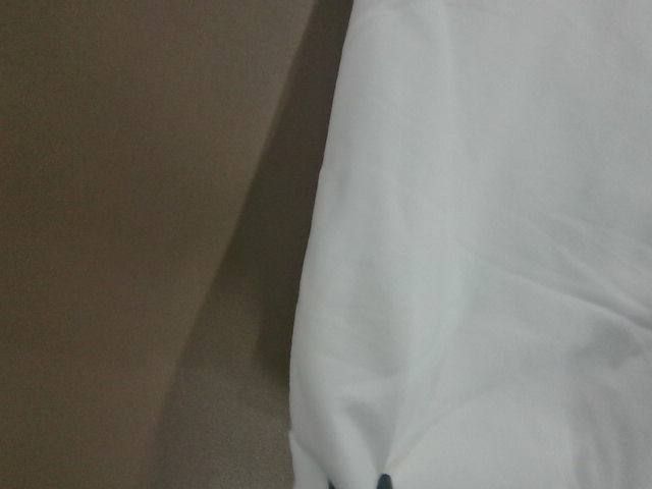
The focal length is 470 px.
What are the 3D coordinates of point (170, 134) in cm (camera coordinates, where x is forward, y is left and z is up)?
(17.8, 5.8, 4.2)

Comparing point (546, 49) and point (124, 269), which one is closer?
point (124, 269)

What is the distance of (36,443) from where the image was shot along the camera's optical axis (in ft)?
0.570

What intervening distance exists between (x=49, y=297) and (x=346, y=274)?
4.27 inches

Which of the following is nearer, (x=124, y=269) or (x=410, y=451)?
(x=124, y=269)

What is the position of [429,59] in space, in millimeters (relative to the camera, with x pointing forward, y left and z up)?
(199, -43, 79)

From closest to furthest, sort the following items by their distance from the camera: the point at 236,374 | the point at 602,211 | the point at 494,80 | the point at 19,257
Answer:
1. the point at 19,257
2. the point at 236,374
3. the point at 494,80
4. the point at 602,211

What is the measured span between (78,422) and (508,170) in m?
0.210

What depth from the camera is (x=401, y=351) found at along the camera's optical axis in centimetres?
18.4

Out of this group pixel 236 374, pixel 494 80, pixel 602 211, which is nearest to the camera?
pixel 236 374

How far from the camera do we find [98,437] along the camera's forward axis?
0.180 m

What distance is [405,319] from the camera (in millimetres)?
187

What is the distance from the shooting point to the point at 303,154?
0.194m

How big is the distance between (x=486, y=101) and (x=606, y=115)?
0.071 meters

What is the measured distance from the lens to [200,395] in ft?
0.625

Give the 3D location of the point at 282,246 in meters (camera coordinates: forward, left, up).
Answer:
(0.196, 0.018, 0.001)

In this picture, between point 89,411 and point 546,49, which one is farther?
point 546,49

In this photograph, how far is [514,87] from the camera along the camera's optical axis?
0.219 m

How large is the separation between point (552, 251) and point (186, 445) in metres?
0.188

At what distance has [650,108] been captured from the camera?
0.799 ft

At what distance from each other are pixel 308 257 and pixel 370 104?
6.6 cm

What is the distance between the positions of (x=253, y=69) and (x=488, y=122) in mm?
108

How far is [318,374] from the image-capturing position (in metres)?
0.168
